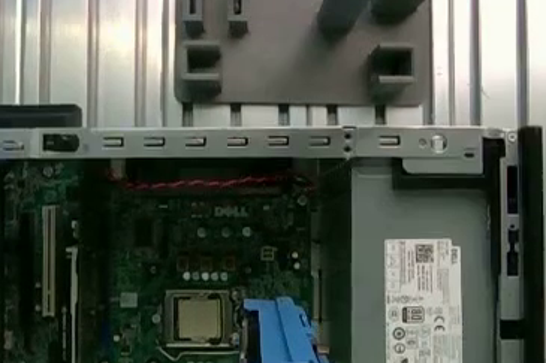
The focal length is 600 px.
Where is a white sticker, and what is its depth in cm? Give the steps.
Position in the image: (422, 266)
Opposite edges: (384, 309), (461, 308)
Size in pixels = √((461 − 384)² + (309 − 308)²) = 77 px
Real size ≈ 4.3 cm
Depth = focal length × real size ÷ size in pixels = 600 × 4.3 ÷ 77 = 33.5 cm
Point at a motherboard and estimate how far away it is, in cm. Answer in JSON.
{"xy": [133, 274], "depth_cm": 46.9}
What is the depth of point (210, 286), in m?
0.466
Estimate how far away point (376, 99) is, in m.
0.484
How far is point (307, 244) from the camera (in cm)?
47.1
